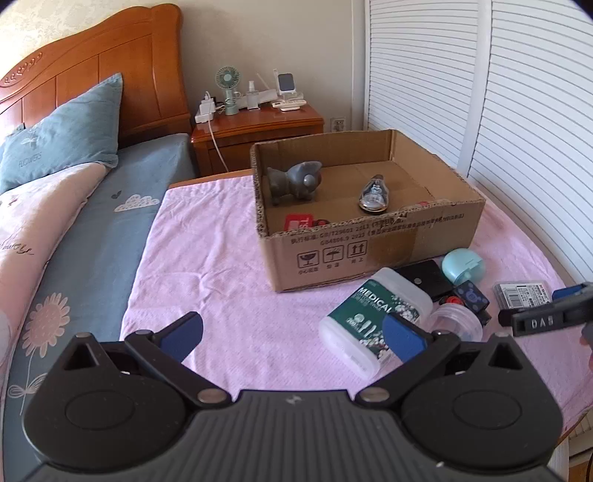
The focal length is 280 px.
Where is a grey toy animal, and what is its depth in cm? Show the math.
Pixel: (301, 180)
Edges: (294, 165), (299, 199)
Size in pixels = √((299 − 294)² + (199 − 165)²) = 34 px
Physical size ≈ 4.5 cm
Distance = focal length × physical size ÷ size in pixels = 280 × 4.5 ÷ 34 = 37.1 cm
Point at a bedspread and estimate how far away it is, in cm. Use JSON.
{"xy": [202, 263], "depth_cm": 32.4}
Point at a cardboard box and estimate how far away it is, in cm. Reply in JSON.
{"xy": [359, 243], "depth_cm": 25.5}
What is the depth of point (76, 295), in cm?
39.4
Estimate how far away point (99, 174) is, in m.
0.707
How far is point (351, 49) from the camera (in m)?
1.061
